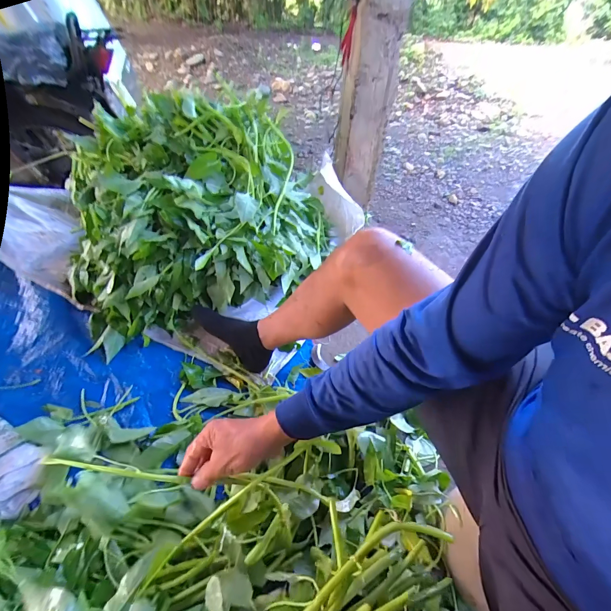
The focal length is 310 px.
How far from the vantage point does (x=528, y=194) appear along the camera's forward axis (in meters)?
0.222

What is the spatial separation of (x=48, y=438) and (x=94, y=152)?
83.1cm

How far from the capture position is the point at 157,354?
0.837 m

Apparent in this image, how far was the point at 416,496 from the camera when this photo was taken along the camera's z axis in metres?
0.598

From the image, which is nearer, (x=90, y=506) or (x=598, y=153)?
(x=598, y=153)

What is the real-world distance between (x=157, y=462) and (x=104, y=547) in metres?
0.148

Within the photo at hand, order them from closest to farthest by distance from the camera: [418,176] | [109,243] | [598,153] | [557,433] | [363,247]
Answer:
[598,153] → [557,433] → [363,247] → [109,243] → [418,176]

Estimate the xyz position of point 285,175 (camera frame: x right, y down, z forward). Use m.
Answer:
(-0.063, -0.421, 1.003)

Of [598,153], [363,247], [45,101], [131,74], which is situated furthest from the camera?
[131,74]

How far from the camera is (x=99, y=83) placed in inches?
46.78

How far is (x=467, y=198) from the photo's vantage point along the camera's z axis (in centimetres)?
222.3

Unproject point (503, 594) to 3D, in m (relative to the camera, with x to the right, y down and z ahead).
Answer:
(0.211, 0.309, 0.332)

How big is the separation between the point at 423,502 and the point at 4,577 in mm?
706

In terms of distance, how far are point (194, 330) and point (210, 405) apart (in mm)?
253

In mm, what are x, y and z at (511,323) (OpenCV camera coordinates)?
(169, 15, 254)

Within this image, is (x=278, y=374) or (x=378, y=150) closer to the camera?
(x=278, y=374)

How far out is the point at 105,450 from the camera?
0.650 m

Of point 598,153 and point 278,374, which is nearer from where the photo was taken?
point 598,153

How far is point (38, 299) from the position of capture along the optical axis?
36.38 inches

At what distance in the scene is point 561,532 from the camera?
261 mm

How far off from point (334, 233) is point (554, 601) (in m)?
1.053

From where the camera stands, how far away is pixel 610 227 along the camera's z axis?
0.168m

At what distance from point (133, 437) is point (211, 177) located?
688 millimetres
